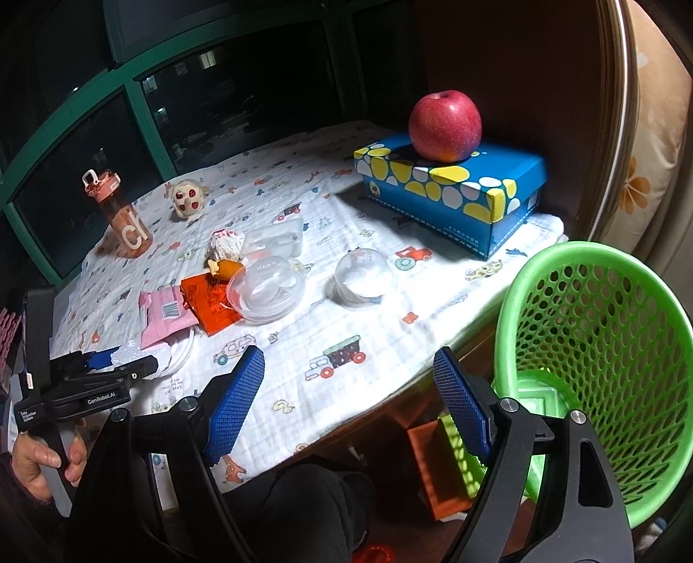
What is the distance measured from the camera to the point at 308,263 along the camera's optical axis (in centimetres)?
32.6

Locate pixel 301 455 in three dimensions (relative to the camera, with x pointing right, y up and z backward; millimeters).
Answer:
(-38, -138, -175)

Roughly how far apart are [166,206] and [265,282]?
563mm

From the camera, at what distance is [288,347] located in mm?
241

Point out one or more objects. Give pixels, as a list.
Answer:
- green basket (606, 346)

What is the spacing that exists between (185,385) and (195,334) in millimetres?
68

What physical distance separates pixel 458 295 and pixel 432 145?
155 mm

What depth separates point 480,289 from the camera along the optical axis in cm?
23.2

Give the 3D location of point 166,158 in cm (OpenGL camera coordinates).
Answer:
(-51.4, 34.2, -56.7)

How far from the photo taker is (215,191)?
0.593 meters

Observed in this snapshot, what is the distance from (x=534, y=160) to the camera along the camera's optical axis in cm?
23.4

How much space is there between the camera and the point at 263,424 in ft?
0.620

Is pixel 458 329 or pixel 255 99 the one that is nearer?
pixel 458 329

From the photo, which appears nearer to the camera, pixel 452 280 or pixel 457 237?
pixel 452 280

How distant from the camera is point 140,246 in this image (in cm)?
45.5

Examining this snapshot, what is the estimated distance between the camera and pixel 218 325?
0.274 metres

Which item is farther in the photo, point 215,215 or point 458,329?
point 215,215

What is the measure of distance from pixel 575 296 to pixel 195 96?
89.9cm
